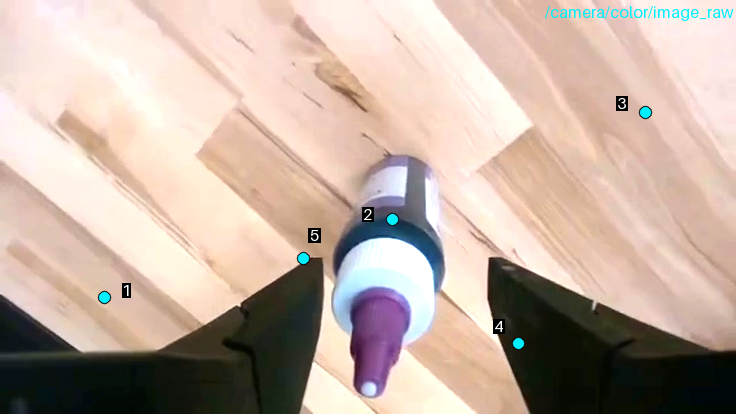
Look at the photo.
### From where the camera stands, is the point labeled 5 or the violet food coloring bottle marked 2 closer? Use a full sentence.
When the point labeled 5 and the violet food coloring bottle marked 2 are compared by distance to the camera, the closer is the violet food coloring bottle marked 2.

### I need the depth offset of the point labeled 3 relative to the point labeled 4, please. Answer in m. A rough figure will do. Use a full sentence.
Along the optical axis, the point labeled 3 is offset behind the point labeled 4 by 0.06 meters.

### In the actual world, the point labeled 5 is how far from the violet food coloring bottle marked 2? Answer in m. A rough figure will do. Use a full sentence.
From the point labeled 5 to the violet food coloring bottle marked 2 it is 0.10 meters.

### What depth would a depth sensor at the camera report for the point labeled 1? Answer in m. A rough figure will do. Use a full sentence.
In camera coordinates, the point labeled 1 has a depth of 0.22 meters.

